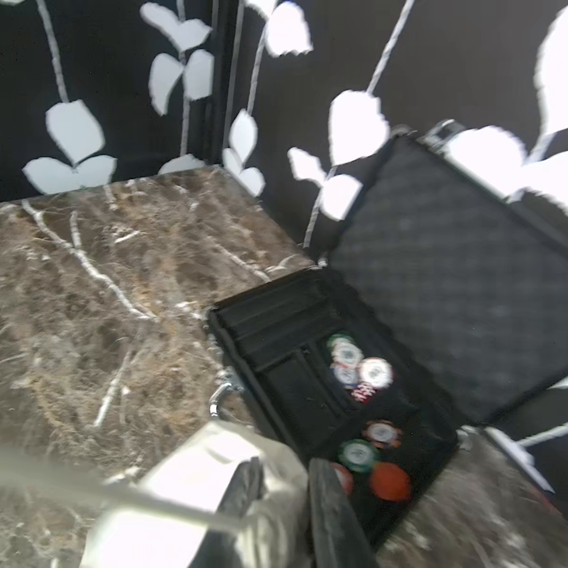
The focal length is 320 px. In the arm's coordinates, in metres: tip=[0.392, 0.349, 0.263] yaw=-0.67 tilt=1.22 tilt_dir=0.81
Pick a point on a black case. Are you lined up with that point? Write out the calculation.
Black case: pixel (462, 294)
Spot straight below the gripper: (212, 559)
Error right in the image ≈ 0.240 m
Error up in the image ≈ 0.218 m
Image right, in the arm's axes = (cos(yaw), sin(yaw)) = (cos(-0.67), sin(-0.67)) = (0.784, -0.621)
Image up, in the arm's axes = (-sin(yaw), cos(yaw)) = (0.621, 0.784)
Move = error right × image right + error up × image up = 0.240 × (0.784, -0.621) + 0.218 × (0.621, 0.784) = (0.324, 0.022) m
Target = tip + move = (0.392, 0.349) + (0.324, 0.022) = (0.716, 0.371) m
Length of the move = √(0.324² + 0.022²) = 0.325 m
Lined up (within 0.02 m)? 0.325 ≥ 0.02, so no
